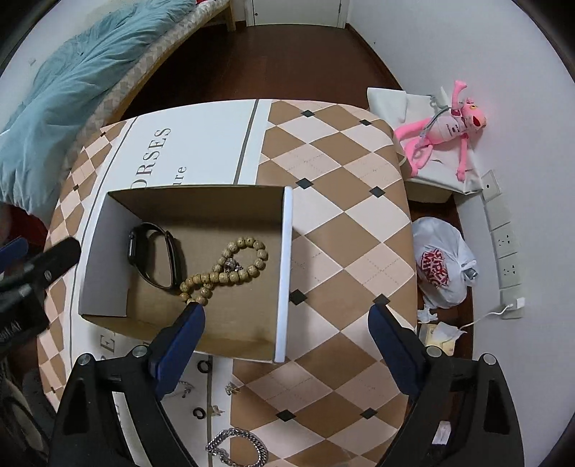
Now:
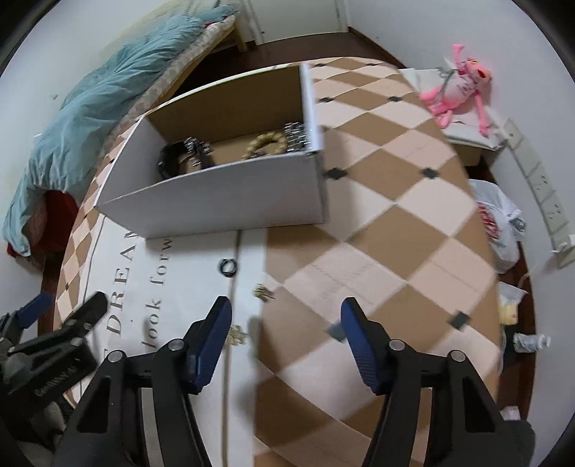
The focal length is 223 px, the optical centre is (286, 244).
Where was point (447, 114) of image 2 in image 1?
[428, 149]
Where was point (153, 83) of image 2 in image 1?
[126, 75]
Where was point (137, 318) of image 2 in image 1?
hidden
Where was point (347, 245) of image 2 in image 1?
[295, 363]
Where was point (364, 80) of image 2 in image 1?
[351, 152]
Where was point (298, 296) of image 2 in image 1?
[258, 393]
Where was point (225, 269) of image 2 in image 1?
[202, 367]
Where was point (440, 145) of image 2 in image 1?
[402, 264]
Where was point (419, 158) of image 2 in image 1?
[377, 282]
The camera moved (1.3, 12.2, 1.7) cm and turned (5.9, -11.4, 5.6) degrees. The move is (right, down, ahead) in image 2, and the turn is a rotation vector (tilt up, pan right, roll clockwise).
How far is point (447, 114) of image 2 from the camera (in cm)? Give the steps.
In image 1: (428, 149)
Lens distortion: too large to triangulate
Estimated depth ≈ 47.4 cm
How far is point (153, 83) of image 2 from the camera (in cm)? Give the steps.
In image 1: (126, 75)
Lens distortion: too large to triangulate
Estimated depth ≈ 48.1 cm
